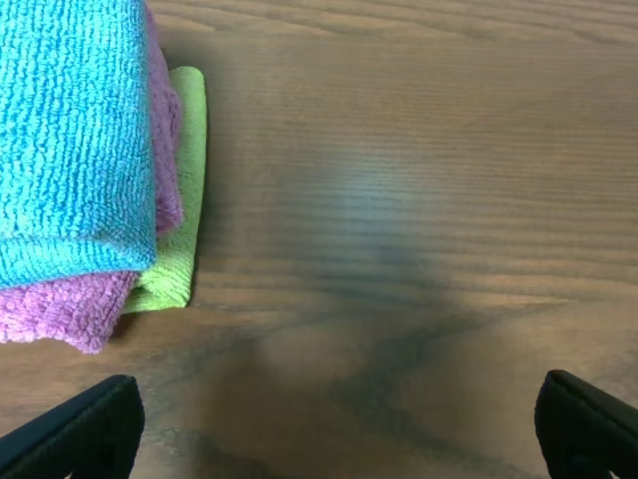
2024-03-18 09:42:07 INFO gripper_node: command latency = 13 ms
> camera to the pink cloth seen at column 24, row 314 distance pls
13.9 cm
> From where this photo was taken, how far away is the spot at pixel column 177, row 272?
17.5 cm
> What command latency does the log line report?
The log line reports a command latency of 13 ms.
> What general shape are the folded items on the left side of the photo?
Roughly rectangular, with rounded corners
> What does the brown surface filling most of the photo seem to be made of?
Wood, or a wood-look material
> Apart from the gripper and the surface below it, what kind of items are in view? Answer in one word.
Cloths
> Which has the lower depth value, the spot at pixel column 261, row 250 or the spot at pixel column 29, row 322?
the spot at pixel column 29, row 322
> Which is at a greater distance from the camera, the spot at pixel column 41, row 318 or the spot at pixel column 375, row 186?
the spot at pixel column 375, row 186
